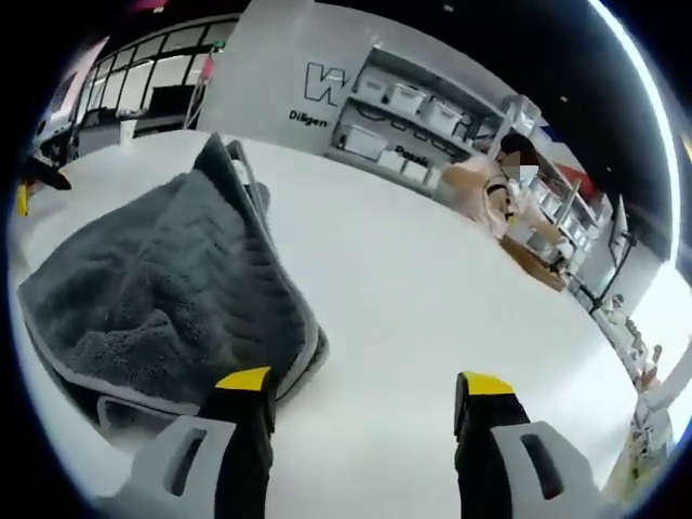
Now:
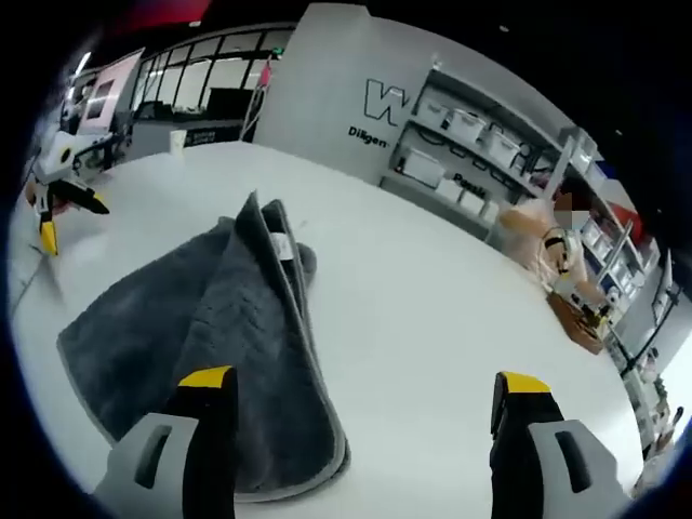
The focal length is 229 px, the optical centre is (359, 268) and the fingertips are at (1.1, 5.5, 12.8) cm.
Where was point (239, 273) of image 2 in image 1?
[199, 192]
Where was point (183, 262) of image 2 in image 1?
[141, 206]
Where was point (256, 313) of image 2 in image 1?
[215, 218]
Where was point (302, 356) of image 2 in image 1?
[262, 254]
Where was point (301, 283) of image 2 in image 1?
[259, 204]
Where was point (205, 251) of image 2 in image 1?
[162, 196]
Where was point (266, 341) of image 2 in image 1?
[225, 241]
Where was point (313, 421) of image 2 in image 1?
[278, 312]
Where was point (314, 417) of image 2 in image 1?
[278, 307]
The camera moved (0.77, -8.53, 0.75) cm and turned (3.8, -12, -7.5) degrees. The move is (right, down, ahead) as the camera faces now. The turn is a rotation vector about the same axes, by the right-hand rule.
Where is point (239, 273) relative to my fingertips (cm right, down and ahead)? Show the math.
In image 1: (199, 192)
Lens distortion: too large to triangulate
Depth by eye ≈ 20.4 cm
Right of the camera ≈ -11.9 cm
Down from the camera ≈ 0.4 cm
From the fingertips = (right, down, depth) − fingertips = (-11.9, 0.4, 20.4) − (1.1, 5.5, 12.8) = (-13.0, -5.1, 7.6) cm
Between the fingers? no
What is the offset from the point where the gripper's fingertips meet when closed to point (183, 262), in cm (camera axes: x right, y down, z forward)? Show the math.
In image 1: (141, 206)
Lens distortion: too large to triangulate
Depth by eye ≈ 22.0 cm
Right of the camera ≈ -21.7 cm
Down from the camera ≈ -0.8 cm
From the fingertips = (right, down, depth) − fingertips = (-21.7, -0.8, 22.0) − (1.1, 5.5, 12.8) = (-22.8, -6.3, 9.2) cm
Between the fingers? no
